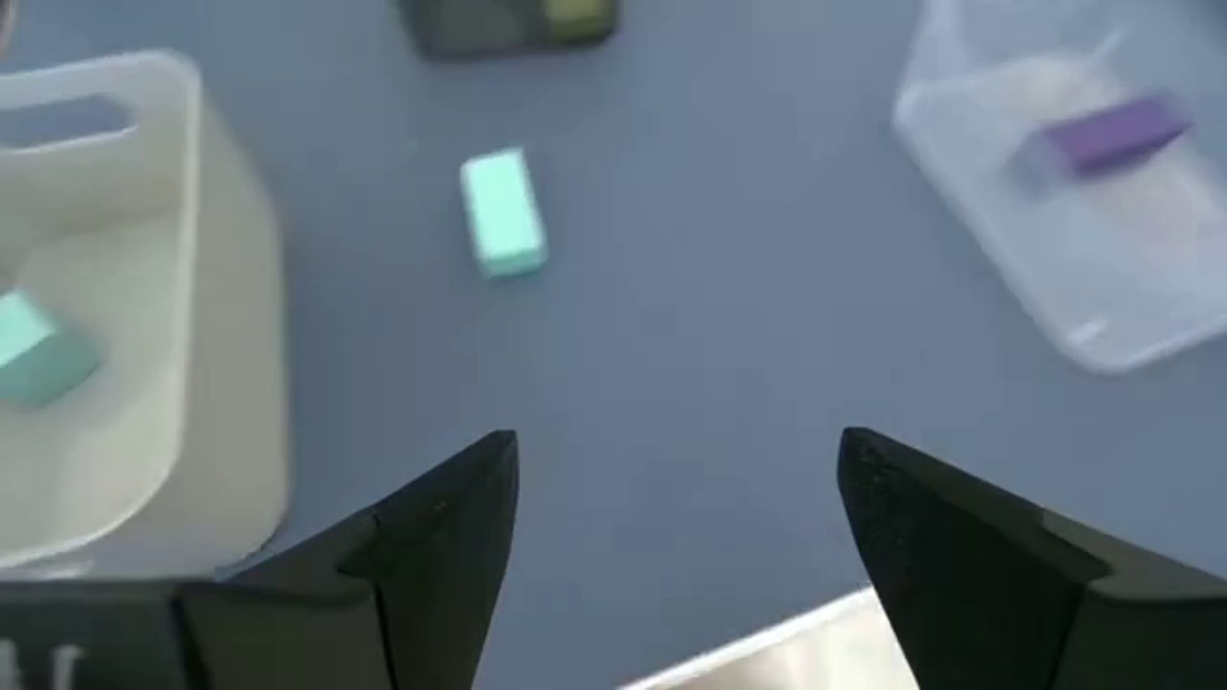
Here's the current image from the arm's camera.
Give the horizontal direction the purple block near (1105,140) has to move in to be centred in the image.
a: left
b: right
a
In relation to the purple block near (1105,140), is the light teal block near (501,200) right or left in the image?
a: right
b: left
b
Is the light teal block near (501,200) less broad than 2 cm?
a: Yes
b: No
b
